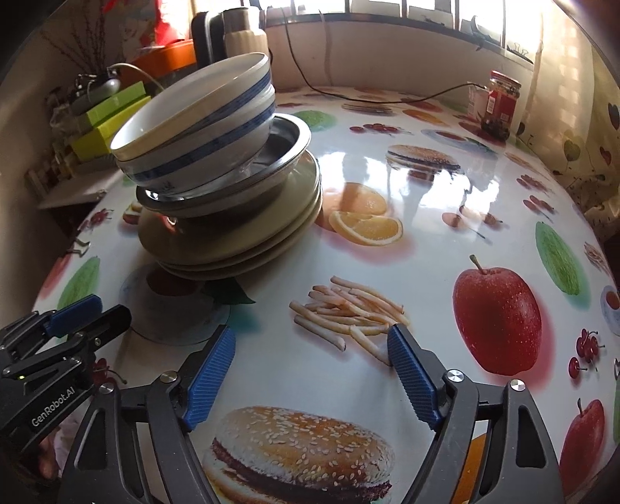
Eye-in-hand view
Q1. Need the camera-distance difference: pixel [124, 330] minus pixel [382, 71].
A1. -317 mm

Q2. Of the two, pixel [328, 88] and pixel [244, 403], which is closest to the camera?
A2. pixel [244, 403]

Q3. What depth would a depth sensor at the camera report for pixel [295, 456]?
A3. 85 mm

